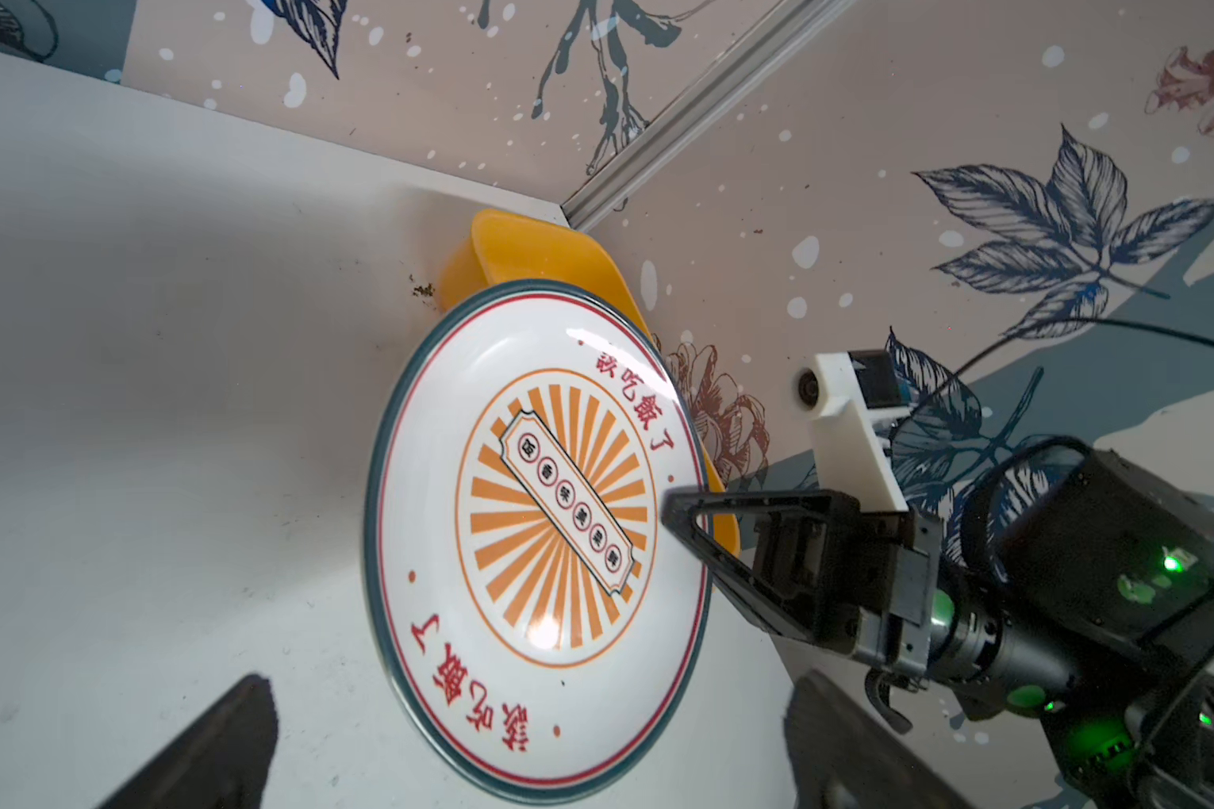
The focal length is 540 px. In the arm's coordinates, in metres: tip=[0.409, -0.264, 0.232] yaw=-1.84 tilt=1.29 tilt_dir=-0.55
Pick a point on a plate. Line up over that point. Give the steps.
Plate: at (535, 586)
Where the gripper would land: (148, 805)
Gap right in the image ~ 0.070 m
Gap up in the image ~ 0.058 m
Image right, in the arm's axes = (cos(yaw), sin(yaw)) = (cos(-1.84), sin(-1.84)) = (-0.266, -0.964)
Image up, in the arm's axes = (-sin(yaw), cos(yaw)) = (0.964, -0.266)
Move = gap right * image right + gap up * image up = 0.070 * (-0.266, -0.964) + 0.058 * (0.964, -0.266) = (0.037, -0.083) m
New position = tip + move = (0.409, -0.264) + (0.037, -0.083) = (0.446, -0.347) m
Distance to move = sqrt(0.037**2 + (-0.083)**2) = 0.091 m
Lined up already (within 0.02 m)? 0.091 >= 0.02, so no
